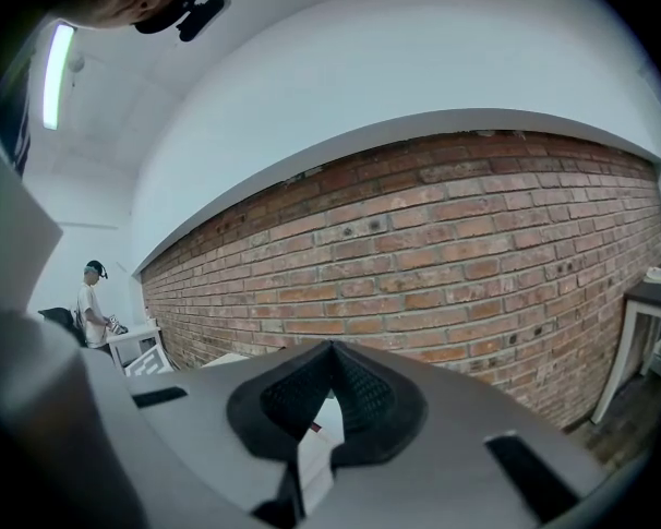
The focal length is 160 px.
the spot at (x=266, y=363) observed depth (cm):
7.4
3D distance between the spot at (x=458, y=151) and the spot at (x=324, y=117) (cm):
41.9
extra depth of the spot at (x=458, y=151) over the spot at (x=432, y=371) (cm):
30.7
